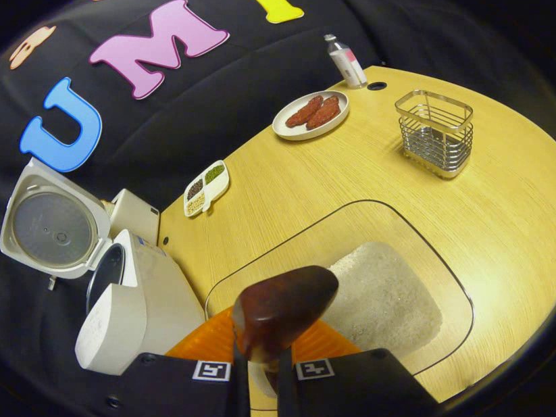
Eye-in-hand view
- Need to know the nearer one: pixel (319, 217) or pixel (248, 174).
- Pixel (319, 217)
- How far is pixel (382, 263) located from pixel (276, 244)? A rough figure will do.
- 17 cm
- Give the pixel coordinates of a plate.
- (311, 115)
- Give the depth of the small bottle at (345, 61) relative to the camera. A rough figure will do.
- 41 cm
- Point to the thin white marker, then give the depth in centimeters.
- No thin white marker in this image
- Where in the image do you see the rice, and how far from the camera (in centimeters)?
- (384, 299), 20 cm
